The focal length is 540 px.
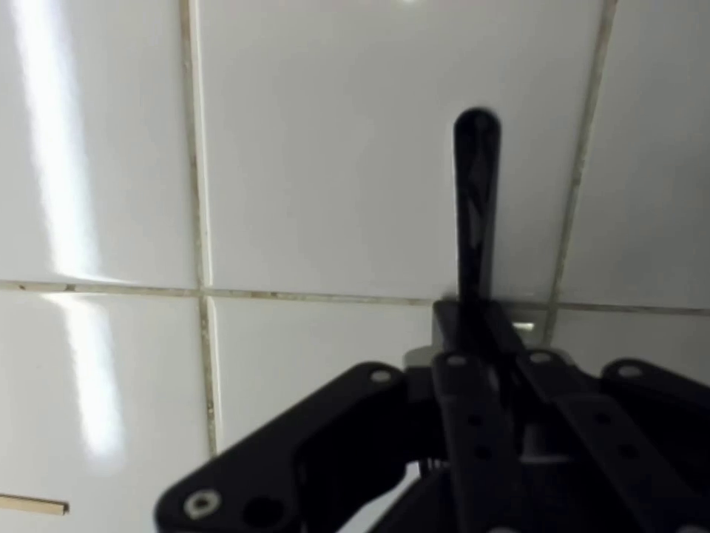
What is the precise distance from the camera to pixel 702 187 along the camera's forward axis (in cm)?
15.4

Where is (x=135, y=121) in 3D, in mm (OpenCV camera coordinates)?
(-61, -40, 153)

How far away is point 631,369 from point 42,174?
164 millimetres

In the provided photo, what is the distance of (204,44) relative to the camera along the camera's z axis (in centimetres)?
14.6

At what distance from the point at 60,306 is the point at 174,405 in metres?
0.05

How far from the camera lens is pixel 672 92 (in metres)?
0.15

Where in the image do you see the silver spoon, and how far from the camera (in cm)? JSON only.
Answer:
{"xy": [476, 192], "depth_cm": 15.3}

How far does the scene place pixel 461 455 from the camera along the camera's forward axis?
87 mm

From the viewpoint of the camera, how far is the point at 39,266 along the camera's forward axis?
16.9 cm

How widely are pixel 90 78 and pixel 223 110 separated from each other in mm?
36

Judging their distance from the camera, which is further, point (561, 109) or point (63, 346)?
point (63, 346)

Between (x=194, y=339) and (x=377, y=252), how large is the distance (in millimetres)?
66

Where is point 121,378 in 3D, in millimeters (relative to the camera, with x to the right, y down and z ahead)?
(-77, 37, 182)

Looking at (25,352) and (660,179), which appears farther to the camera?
(25,352)

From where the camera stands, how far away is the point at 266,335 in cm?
17.5

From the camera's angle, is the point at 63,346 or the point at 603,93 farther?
the point at 63,346

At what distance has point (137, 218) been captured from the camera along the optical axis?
6.41 inches

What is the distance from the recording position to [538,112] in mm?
149
